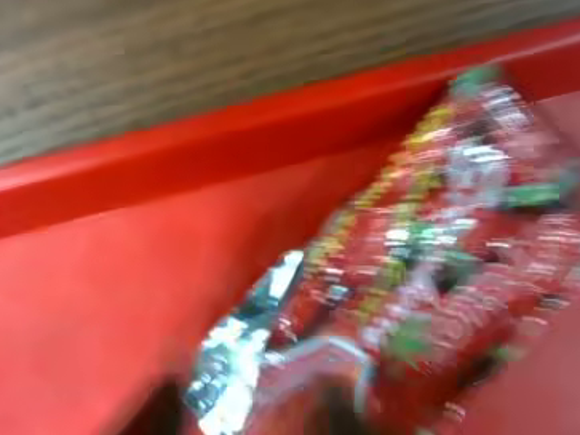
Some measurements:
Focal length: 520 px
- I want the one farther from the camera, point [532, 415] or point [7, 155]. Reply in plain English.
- Of point [532, 415] and point [7, 155], the camera is farther from point [532, 415].
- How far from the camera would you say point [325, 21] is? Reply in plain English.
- The distance from the camera to point [325, 21] is 11.6 cm.
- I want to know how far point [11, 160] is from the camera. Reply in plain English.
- Along the camera's viewing axis, point [11, 160] is 11.4 cm out.
